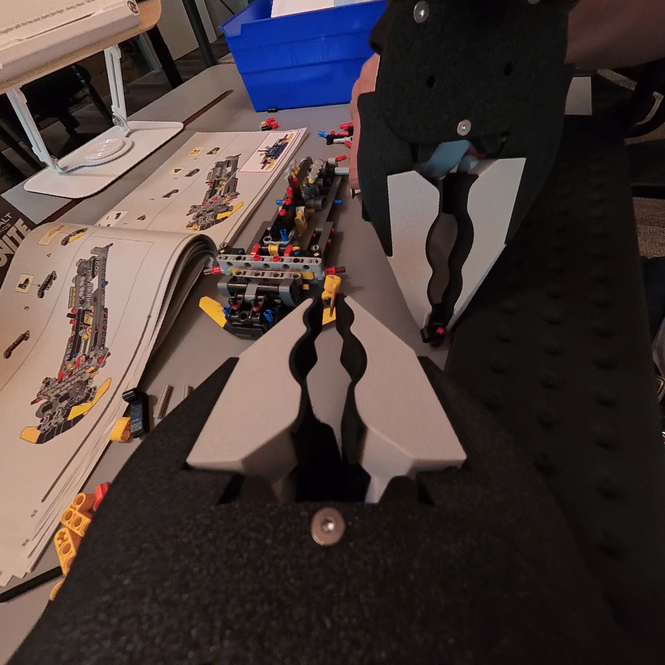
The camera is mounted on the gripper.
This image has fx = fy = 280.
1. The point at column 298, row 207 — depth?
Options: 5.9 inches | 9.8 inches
9.8 inches
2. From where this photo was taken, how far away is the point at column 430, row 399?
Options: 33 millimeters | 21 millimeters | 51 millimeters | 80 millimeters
80 millimeters
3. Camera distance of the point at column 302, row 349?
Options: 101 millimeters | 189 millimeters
101 millimeters
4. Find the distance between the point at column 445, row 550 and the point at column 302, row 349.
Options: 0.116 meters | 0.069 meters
0.069 meters
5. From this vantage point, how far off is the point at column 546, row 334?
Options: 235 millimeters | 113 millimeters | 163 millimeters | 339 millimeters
163 millimeters
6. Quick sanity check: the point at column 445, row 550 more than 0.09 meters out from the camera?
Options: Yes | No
No
